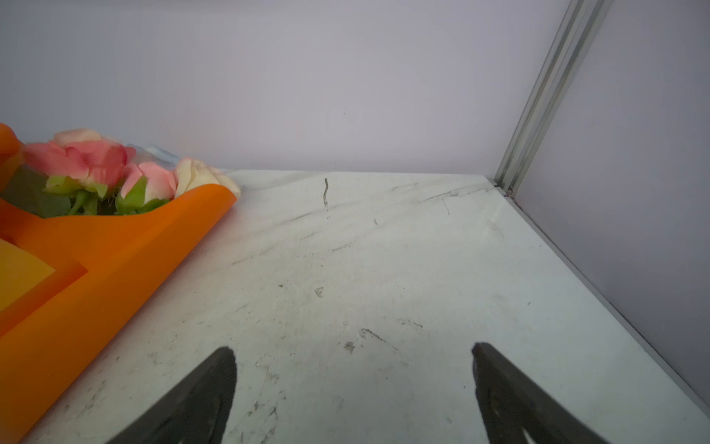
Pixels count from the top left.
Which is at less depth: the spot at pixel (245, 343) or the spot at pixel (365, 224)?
The spot at pixel (245, 343)

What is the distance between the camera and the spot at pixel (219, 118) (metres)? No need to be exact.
0.37 m

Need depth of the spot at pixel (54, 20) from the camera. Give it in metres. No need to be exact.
0.30 m

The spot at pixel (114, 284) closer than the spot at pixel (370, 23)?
Yes

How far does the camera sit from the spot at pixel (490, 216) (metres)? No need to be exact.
0.35 m

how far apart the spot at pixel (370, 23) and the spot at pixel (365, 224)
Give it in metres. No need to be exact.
0.25 m

